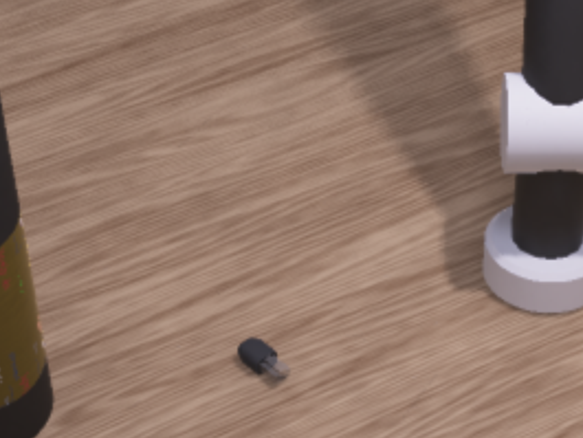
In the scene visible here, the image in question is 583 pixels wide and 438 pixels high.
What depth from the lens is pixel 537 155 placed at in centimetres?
98.5

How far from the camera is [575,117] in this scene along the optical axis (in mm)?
977

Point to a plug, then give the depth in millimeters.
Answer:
(262, 359), 1020 millimeters

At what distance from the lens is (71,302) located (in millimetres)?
1082

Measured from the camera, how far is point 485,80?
1.26 meters

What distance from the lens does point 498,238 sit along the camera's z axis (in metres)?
1.07

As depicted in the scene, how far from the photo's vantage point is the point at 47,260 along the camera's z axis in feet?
3.65
